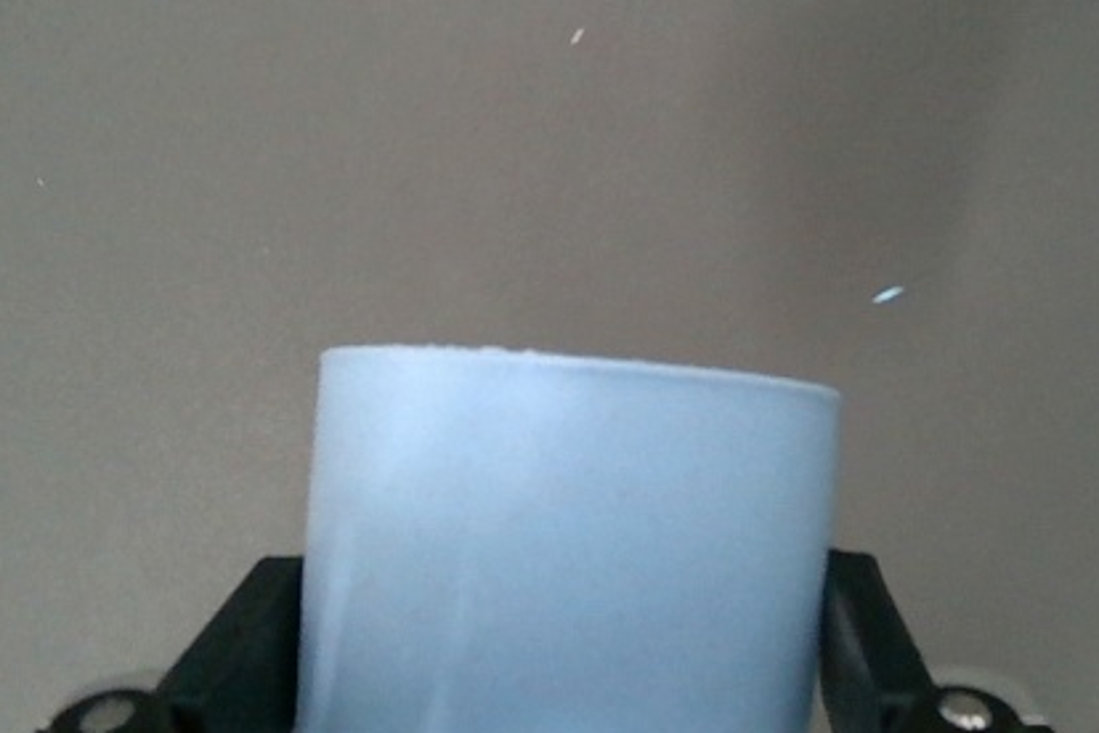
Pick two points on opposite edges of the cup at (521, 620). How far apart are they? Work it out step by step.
Actual span ≈ 6.4 cm
Edges: (302, 607), (816, 639)
Apparent span = √((816 - 302)² + (639 - 607)²) = 515 px
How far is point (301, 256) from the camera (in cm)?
38.7
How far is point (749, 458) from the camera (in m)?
0.116
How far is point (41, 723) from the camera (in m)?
0.395
